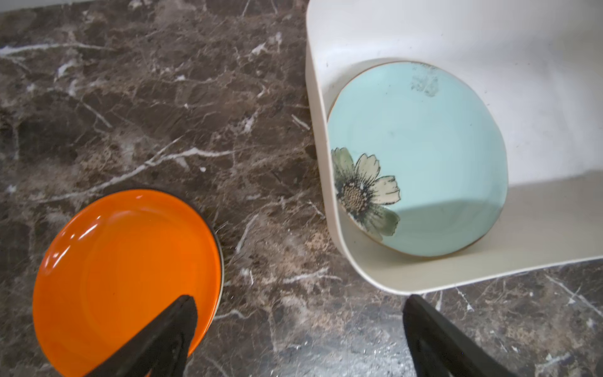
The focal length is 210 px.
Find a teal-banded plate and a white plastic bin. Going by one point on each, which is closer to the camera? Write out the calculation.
Teal-banded plate: at (419, 153), depth: about 23.2 cm
White plastic bin: at (524, 50), depth: about 27.5 cm
Depths: 23.2 < 27.5
Closer: teal-banded plate
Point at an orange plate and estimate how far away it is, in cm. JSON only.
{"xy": [135, 253], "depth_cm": 19.7}
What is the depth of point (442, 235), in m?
0.21
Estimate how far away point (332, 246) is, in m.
0.22
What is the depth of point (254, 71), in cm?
25.1
